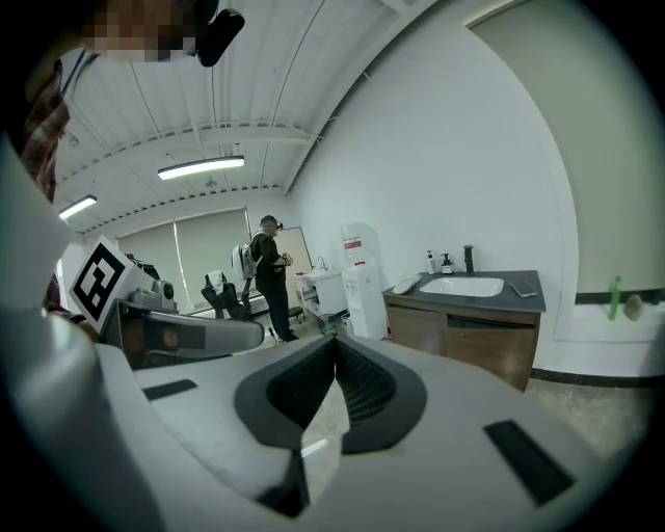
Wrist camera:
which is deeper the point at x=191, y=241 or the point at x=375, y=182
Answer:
the point at x=191, y=241
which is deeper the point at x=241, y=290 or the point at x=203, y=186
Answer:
the point at x=241, y=290
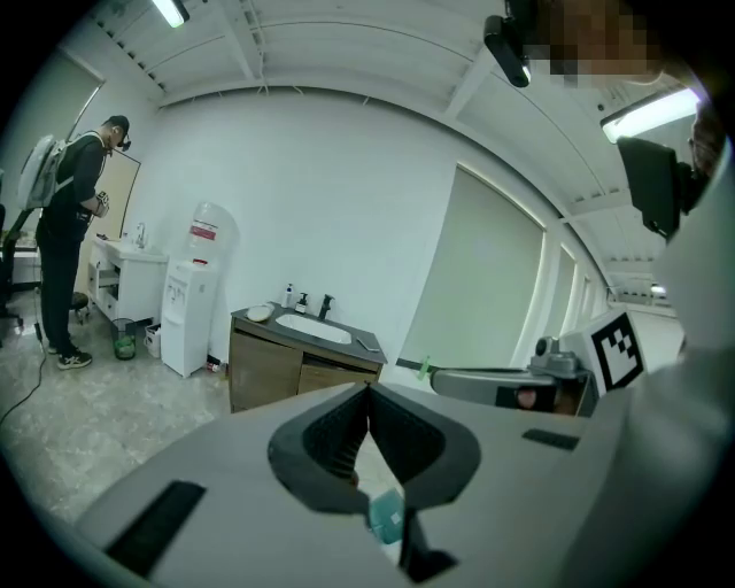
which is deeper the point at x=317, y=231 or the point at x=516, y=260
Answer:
the point at x=516, y=260
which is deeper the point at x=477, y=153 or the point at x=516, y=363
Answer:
the point at x=516, y=363
